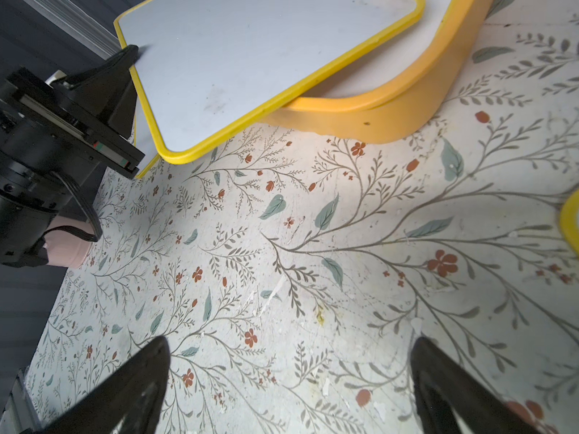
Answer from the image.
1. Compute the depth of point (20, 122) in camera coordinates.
Close to 18.4 centimeters.
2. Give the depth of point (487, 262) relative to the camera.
14.1 centimeters.
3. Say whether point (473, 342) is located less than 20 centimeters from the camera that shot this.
yes
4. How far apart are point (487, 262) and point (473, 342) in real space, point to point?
4.3 centimeters
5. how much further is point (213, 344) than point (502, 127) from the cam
Close to 8.4 centimeters.
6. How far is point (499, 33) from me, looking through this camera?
Roughly 17.2 centimeters from the viewpoint.
